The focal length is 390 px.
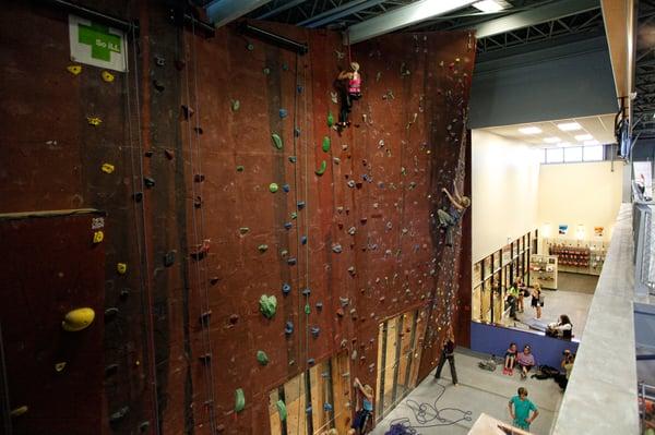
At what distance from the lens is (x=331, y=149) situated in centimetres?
467

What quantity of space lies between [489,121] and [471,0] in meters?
5.65

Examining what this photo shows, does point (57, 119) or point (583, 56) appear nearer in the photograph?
point (57, 119)

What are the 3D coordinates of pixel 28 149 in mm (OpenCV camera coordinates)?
(-1820, -413, 2369)

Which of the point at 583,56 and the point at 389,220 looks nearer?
the point at 389,220

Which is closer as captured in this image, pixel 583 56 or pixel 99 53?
pixel 99 53

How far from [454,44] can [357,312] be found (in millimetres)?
4472

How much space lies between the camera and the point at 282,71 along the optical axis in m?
4.04

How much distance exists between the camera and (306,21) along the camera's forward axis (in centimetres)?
591

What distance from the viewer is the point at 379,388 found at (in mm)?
6277

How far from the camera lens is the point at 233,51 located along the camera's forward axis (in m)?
3.58

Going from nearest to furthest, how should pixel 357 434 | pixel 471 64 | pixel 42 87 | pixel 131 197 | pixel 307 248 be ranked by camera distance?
1. pixel 42 87
2. pixel 131 197
3. pixel 307 248
4. pixel 357 434
5. pixel 471 64

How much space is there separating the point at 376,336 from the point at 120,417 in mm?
3532

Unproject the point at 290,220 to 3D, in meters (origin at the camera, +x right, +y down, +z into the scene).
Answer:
(-0.39, 0.04, 4.17)

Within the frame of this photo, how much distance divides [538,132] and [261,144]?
8.16 meters

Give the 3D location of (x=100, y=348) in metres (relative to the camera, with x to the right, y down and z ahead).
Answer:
(-1.40, 0.81, 2.40)

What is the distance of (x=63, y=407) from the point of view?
223 cm

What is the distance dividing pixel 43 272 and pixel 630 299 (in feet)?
11.7

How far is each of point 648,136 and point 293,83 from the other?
2137 cm

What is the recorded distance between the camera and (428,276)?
670 centimetres

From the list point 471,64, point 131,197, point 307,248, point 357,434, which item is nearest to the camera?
point 131,197

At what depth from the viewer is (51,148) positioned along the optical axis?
8.09ft

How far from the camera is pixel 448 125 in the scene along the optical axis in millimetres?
6605
